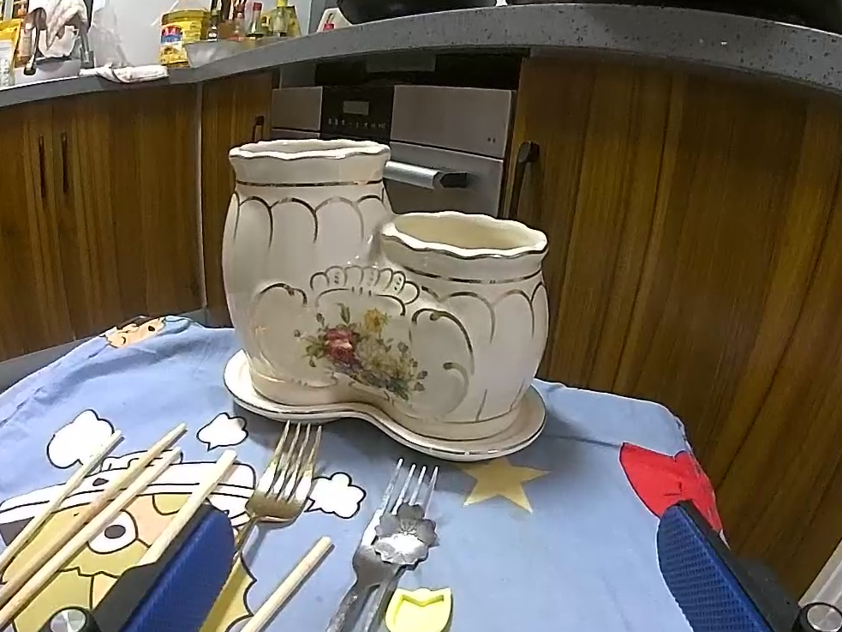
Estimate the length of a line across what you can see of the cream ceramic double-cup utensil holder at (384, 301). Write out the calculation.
Real size ≈ 16.1 cm
Opposite edges: (224, 285), (548, 309)
Size in pixels = √((548 − 224)² + (309 − 285)²) = 325 px
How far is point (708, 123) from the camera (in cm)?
34.6
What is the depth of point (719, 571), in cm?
8.3
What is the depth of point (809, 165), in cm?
29.5
